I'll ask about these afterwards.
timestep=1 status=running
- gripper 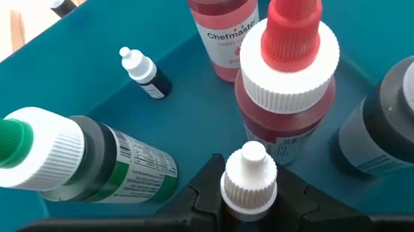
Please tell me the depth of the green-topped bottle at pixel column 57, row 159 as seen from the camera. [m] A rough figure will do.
0.08 meters

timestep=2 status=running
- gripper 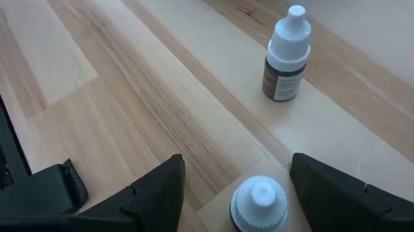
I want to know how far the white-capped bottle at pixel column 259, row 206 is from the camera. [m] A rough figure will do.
0.06 meters

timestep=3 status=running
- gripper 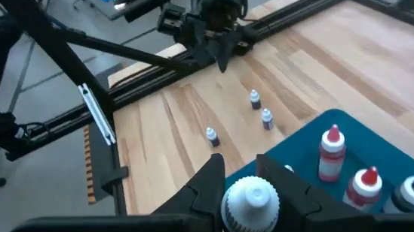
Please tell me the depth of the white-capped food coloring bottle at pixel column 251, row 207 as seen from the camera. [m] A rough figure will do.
0.07 meters

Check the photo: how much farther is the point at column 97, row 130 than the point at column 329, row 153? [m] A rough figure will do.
0.30 meters

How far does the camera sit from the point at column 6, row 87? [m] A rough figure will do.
2.88 meters

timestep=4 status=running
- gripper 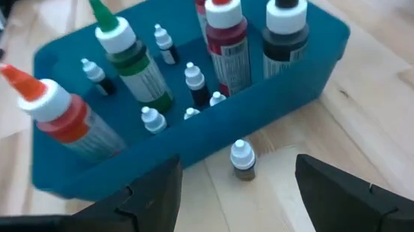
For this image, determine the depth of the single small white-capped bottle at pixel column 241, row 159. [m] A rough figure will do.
0.17 meters

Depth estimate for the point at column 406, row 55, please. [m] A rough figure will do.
0.24 meters

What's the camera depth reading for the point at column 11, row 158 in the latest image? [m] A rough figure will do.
0.27 meters

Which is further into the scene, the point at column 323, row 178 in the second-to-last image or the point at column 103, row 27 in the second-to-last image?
The point at column 103, row 27 in the second-to-last image

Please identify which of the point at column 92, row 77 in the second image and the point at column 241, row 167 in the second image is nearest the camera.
The point at column 241, row 167 in the second image

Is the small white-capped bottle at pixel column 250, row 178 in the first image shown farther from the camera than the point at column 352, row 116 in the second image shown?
No

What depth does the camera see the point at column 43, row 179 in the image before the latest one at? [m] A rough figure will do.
1.76 meters

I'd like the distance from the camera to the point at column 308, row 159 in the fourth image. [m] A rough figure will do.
0.10 meters

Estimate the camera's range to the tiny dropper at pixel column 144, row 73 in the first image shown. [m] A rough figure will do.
0.16 meters

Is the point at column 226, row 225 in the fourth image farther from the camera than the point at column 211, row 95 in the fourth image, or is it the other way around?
The point at column 211, row 95 in the fourth image

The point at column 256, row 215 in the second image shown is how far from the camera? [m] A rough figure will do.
0.07 meters

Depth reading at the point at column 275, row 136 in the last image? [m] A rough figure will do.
0.22 meters

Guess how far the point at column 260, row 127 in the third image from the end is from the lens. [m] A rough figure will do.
0.12 meters

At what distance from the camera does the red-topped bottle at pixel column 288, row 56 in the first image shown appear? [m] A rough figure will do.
0.06 meters

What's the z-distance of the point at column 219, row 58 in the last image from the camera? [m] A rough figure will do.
0.21 meters

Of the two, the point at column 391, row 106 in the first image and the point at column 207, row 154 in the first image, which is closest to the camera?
The point at column 391, row 106 in the first image

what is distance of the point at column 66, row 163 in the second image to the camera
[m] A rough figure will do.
0.12 meters

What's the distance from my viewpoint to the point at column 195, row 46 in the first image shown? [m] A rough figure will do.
0.20 meters

